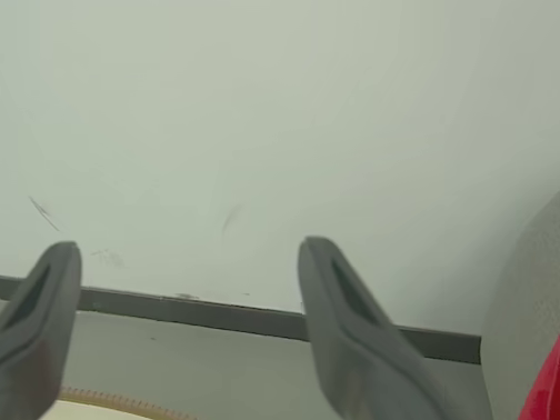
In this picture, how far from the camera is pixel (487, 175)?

584 mm

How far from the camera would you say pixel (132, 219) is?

672 mm

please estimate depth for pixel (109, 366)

696 mm

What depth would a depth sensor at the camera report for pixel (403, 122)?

563 mm

